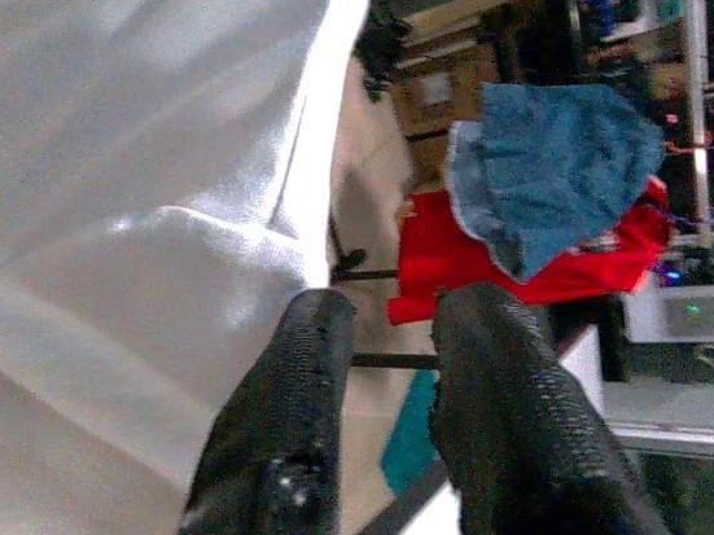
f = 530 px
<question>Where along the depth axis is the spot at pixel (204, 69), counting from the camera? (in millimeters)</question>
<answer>The spot at pixel (204, 69) appears at a camera distance of 152 millimeters.</answer>
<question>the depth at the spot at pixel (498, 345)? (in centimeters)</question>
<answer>The depth of the spot at pixel (498, 345) is 7.2 centimeters.</answer>
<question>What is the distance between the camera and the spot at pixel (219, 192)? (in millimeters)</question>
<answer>From the lens, the spot at pixel (219, 192) is about 121 millimeters away.</answer>
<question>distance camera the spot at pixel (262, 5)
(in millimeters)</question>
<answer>From where the picture was taken, the spot at pixel (262, 5) is about 154 millimeters away.</answer>
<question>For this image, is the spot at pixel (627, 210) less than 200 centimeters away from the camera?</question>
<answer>yes</answer>
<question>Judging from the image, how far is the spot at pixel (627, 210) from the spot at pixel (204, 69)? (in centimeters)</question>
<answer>The spot at pixel (204, 69) lies at a distance from the spot at pixel (627, 210) of about 95.8 centimeters.</answer>
